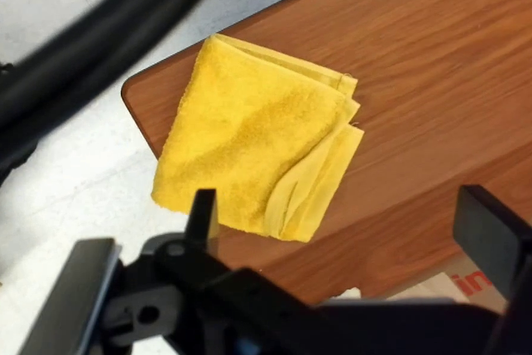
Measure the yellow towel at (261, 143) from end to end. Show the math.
Actual size ≈ 16.8 cm
Endpoints: (234, 228), (289, 57)
Size in the image = √((289 − 234)² + (228 − 57)²) = 180 px
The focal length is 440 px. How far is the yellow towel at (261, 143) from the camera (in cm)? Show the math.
Depth = focal length × actual size ÷ size in the image = 440 × 16.8 ÷ 180 = 41.1 cm
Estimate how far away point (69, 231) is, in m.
1.164
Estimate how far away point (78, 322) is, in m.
0.086
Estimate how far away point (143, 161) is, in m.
1.133
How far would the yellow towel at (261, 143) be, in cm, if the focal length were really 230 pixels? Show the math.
Depth = focal length × actual size ÷ size in the image = 230 × 16.8 ÷ 180 = 21.5 cm
